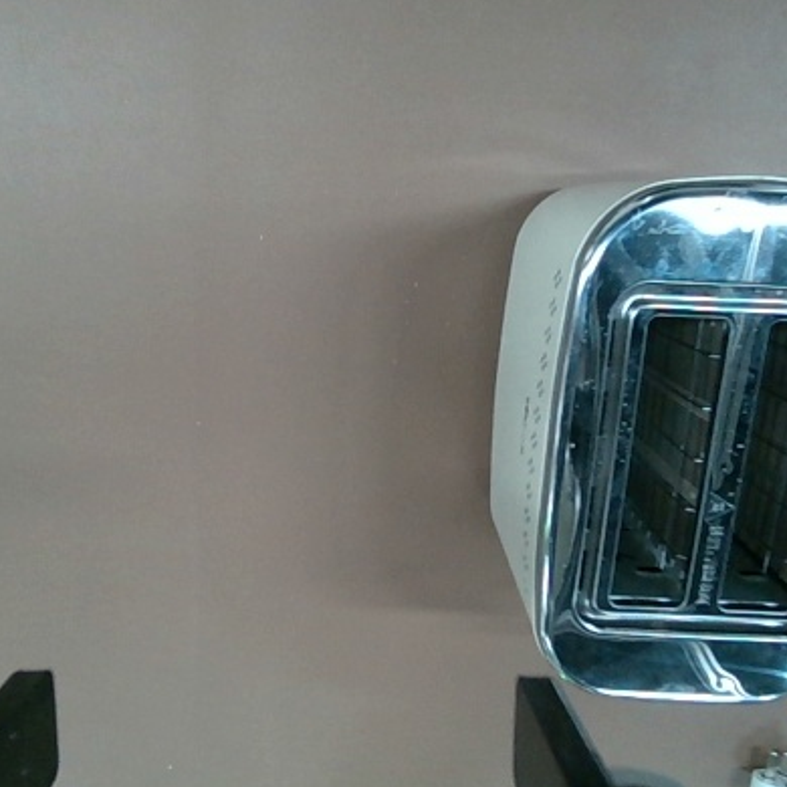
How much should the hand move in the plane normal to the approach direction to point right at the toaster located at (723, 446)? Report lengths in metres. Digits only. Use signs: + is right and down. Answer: (0.183, -0.021)
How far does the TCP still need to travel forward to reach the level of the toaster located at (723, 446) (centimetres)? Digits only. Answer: 18.9
